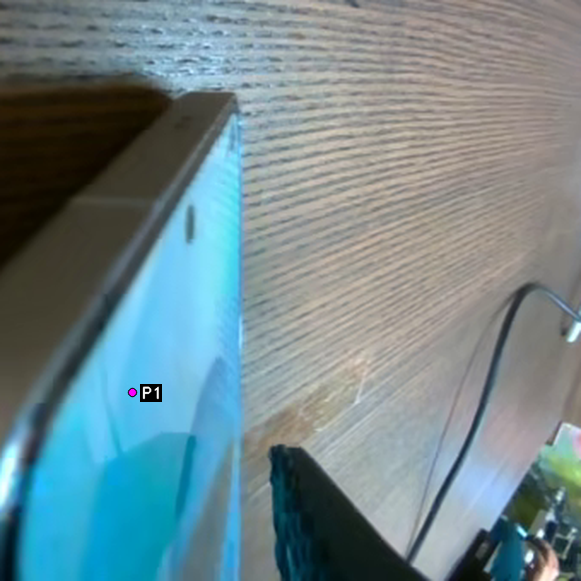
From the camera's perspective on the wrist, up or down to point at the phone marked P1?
up
